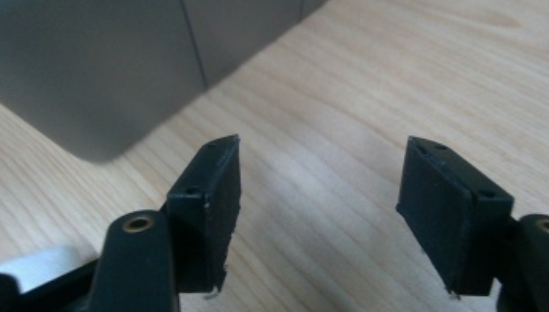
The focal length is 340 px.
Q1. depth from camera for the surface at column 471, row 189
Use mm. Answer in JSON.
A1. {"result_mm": 67}

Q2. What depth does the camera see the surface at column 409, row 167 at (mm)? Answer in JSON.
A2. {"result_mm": 90}

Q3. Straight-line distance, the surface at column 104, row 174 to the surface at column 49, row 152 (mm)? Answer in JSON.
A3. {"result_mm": 27}

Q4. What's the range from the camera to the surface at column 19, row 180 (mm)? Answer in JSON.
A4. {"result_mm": 133}

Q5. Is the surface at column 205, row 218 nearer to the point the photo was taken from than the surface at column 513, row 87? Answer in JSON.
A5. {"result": true}

